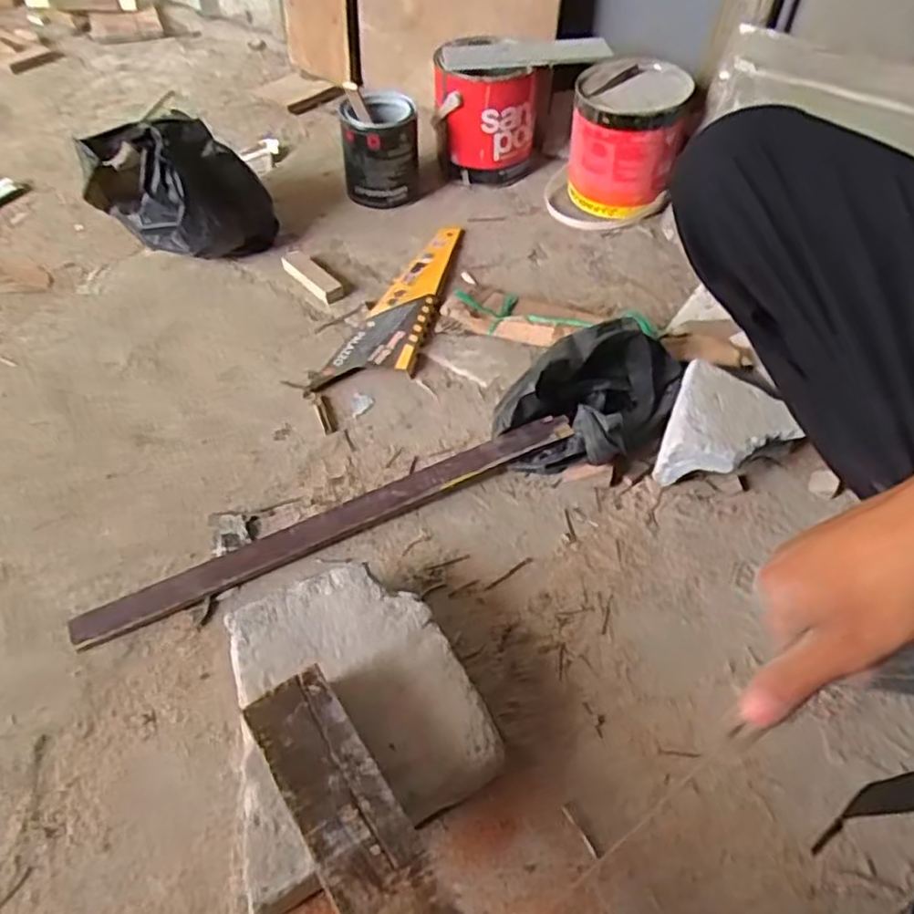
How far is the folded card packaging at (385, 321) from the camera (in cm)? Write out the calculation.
Opposite edges: (458, 227), (316, 393)
True span ≈ 27.5 cm
Apparent span = sqrt((458 - 316)^2 + (393 - 227)^2) = 218 px
Focal length ≈ 700 px
Depth = focal length * true span / apparent span = 700 * 27.5 / 218 = 88.3 cm
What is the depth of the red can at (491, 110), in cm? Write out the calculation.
Opposite edges: (486, 35), (485, 184)
True span ≈ 22.4 cm
Apparent span = sqrt((486 - 485)^2 + (184 - 35)^2) = 149 px
Depth = focal length * true span / apparent span = 700 * 22.4 / 149 = 105.2 cm
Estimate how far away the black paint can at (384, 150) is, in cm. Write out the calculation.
Opposite edges: (378, 92), (378, 209)
True span ≈ 16.9 cm
Apparent span = 209 - 92 = 117 px
Depth = focal length * true span / apparent span = 700 * 16.9 / 117 = 101.1 cm
